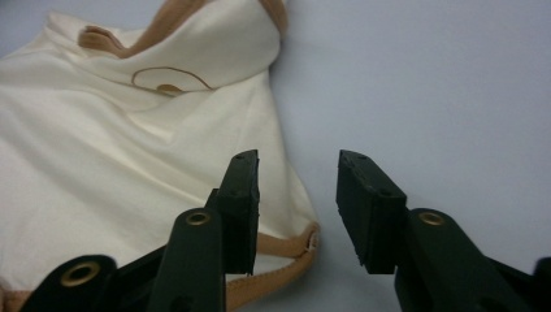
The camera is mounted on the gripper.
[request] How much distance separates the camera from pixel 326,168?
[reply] Approx. 14.6 centimeters
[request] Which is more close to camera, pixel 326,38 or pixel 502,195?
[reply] Pixel 502,195
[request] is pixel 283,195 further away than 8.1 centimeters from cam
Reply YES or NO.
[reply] YES
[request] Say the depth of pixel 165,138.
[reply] Approx. 16.4 centimeters
